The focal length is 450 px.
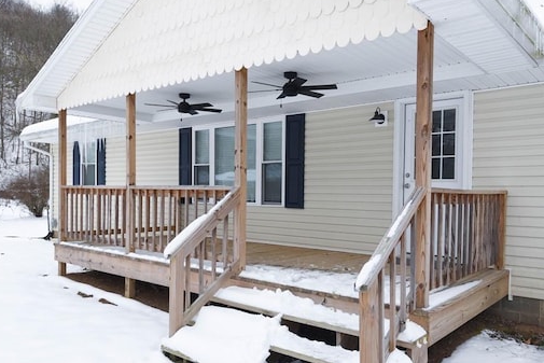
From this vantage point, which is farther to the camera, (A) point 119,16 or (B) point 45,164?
(B) point 45,164

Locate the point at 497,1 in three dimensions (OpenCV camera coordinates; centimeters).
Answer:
(134, -107, 269)

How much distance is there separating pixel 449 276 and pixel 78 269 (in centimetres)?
592

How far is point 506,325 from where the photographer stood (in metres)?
4.70

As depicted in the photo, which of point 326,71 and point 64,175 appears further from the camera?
point 64,175

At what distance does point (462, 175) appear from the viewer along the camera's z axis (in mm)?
5129

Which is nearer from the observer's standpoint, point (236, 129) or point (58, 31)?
point (236, 129)

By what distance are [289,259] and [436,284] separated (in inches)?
79.0

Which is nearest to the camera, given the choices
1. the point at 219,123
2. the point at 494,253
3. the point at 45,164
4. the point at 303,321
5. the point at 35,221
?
the point at 303,321

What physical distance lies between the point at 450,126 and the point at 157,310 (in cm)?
402

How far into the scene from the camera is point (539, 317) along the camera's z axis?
4577 mm

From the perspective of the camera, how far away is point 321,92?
5817 mm

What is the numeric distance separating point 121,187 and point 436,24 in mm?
4180

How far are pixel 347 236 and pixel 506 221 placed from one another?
202 cm

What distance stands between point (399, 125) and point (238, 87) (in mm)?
2363

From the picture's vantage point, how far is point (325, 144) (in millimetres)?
6346

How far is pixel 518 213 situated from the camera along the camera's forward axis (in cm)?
473

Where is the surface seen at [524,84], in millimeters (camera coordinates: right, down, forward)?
(2642, -1014, 4697)

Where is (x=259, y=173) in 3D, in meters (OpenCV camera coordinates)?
(-0.20, -0.12, 7.10)

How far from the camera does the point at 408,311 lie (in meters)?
3.21

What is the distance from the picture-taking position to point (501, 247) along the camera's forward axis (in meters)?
4.76

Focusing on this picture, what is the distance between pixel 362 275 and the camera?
105 inches

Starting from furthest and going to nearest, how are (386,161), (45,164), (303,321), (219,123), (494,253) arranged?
1. (45,164)
2. (219,123)
3. (386,161)
4. (494,253)
5. (303,321)
